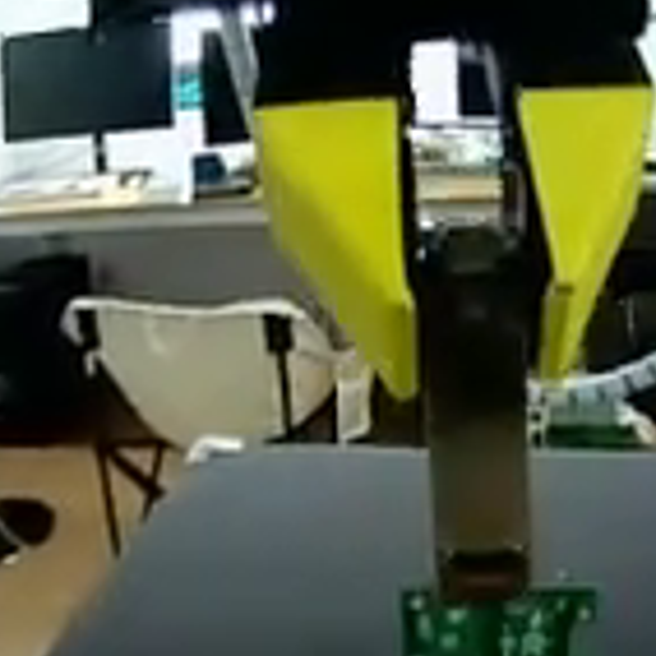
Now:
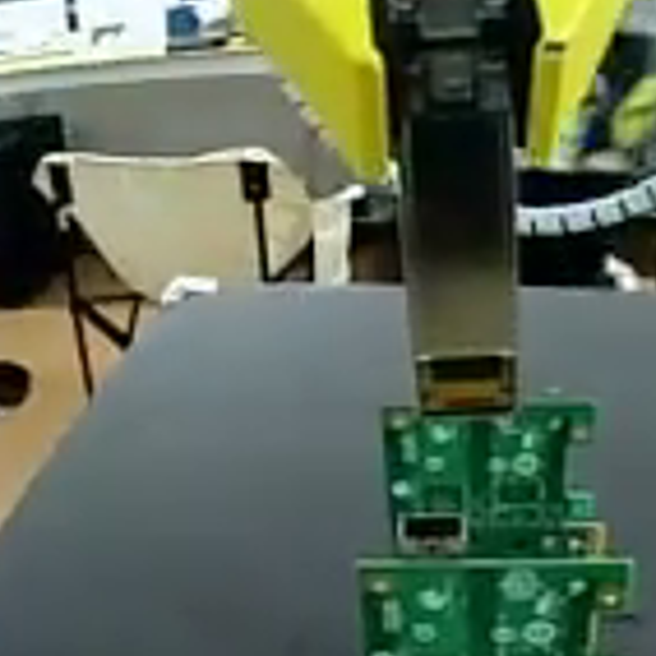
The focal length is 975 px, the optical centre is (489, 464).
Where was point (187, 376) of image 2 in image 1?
[214, 534]
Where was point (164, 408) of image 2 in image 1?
[191, 563]
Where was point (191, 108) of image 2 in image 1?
[216, 257]
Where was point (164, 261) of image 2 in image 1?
[189, 409]
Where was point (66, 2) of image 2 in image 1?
[95, 143]
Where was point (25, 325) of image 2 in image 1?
[49, 463]
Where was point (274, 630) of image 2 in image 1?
out of view
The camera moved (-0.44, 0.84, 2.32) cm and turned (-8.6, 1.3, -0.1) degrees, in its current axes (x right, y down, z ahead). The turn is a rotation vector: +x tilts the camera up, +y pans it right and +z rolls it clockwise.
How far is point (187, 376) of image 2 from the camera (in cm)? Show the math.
In image 1: (214, 534)
Lens distortion: too large to triangulate
Estimated depth ≈ 63.0 cm
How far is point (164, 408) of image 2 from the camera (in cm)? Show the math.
In image 1: (191, 563)
Lens distortion: too large to triangulate
Estimated depth ≈ 59.3 cm
